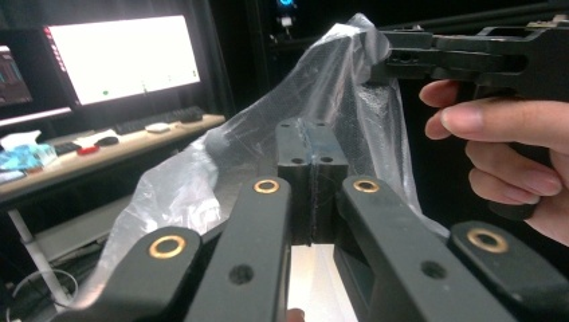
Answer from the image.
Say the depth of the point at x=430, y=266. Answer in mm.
54 mm.
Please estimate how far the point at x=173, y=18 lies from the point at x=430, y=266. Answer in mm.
1691 mm.
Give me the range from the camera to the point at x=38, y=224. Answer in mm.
1306 mm.
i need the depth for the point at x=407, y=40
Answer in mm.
159 mm.
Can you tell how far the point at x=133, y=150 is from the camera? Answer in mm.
1063 mm.
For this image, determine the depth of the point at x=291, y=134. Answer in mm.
113 mm.
